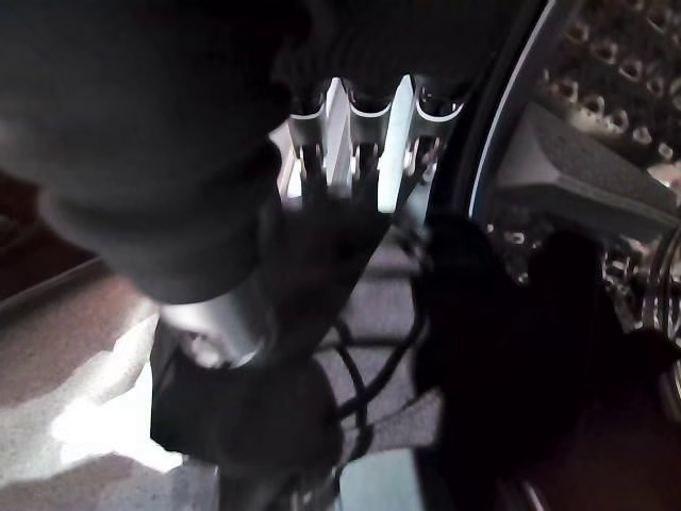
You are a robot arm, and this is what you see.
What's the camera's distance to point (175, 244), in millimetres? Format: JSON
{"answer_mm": 63}
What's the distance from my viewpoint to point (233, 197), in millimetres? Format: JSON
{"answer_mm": 63}
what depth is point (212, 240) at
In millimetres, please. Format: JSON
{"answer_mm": 66}
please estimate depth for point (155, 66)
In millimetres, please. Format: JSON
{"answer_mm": 42}
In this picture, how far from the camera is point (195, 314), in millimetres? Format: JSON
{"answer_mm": 81}
